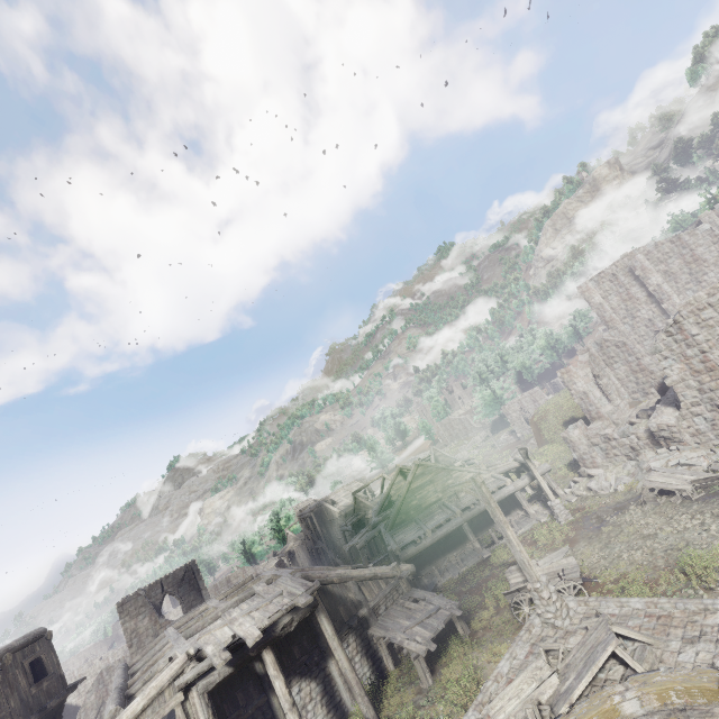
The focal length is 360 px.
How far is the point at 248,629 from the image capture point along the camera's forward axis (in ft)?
40.6

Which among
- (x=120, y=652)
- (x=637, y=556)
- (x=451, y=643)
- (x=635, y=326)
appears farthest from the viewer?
(x=120, y=652)

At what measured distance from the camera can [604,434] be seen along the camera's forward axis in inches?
910

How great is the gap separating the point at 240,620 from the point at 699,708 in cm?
1281

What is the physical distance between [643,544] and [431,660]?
10101 millimetres

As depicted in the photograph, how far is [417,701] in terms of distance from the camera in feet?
43.6

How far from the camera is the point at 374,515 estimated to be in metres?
33.3

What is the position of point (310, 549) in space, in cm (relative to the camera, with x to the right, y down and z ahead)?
(-814, 3173, 5991)

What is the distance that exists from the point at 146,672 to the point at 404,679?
1014 centimetres

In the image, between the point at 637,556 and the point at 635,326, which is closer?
the point at 637,556

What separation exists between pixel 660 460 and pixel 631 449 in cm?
206

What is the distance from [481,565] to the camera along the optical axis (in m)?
20.9

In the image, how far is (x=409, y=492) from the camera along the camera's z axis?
2538cm

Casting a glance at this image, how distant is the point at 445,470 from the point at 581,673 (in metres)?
17.9

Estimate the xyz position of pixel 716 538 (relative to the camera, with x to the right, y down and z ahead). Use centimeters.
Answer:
(1311, 658, 1321)

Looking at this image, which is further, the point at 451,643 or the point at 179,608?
the point at 179,608

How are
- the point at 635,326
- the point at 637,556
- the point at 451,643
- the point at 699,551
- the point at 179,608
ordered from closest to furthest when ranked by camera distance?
1. the point at 699,551
2. the point at 637,556
3. the point at 451,643
4. the point at 635,326
5. the point at 179,608

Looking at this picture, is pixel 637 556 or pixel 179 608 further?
pixel 179 608

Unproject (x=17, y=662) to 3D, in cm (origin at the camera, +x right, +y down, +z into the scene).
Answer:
(-1484, 1313, 1559)

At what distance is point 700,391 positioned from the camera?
19.1 metres

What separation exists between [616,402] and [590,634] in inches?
1003

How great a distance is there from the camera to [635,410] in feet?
92.8

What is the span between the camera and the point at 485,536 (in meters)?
23.4
